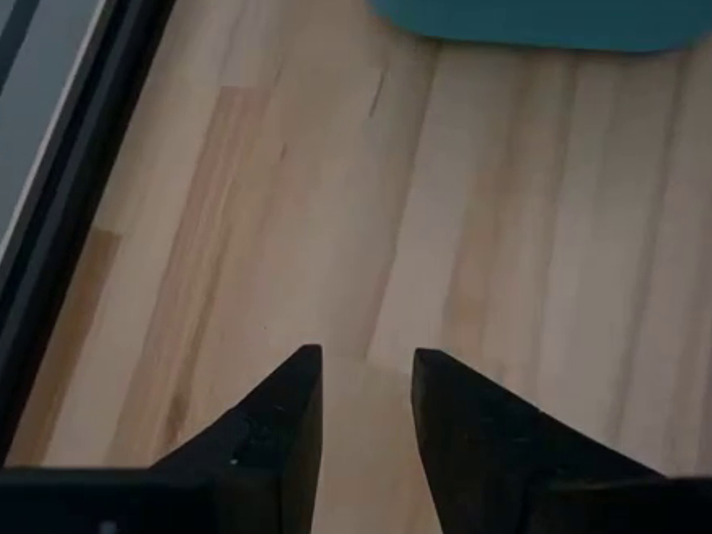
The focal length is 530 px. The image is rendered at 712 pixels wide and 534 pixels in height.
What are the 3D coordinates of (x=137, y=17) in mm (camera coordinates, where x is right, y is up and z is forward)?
(-98, 111, 230)

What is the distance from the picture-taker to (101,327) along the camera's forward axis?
0.696ft

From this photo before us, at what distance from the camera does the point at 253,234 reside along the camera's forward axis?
0.706ft

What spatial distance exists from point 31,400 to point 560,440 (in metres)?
0.215

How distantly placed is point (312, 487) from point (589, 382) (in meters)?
0.134

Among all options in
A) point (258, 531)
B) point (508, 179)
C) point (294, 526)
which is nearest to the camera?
point (258, 531)

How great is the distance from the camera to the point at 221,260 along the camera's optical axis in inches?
8.42

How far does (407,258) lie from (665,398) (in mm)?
101

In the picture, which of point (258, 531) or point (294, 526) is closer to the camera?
point (258, 531)

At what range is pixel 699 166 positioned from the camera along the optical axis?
20.2 centimetres

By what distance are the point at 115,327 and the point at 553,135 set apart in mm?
193

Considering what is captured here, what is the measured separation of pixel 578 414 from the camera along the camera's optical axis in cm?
18.4

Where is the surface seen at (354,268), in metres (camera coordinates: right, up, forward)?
(-0.001, -0.001, 0.207)

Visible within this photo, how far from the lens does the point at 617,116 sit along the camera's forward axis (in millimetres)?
211

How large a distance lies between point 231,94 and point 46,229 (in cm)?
9.7

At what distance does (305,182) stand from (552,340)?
11.3 centimetres

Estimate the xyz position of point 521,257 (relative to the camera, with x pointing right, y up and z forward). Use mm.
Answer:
(62, 4, 201)

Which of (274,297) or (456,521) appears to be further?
(274,297)

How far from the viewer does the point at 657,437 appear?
18.0 cm

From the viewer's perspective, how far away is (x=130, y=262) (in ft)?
0.716

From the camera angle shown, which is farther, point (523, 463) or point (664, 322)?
point (664, 322)

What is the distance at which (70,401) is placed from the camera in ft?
0.673

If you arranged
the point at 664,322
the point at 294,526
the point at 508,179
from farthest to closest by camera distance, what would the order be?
the point at 508,179, the point at 664,322, the point at 294,526
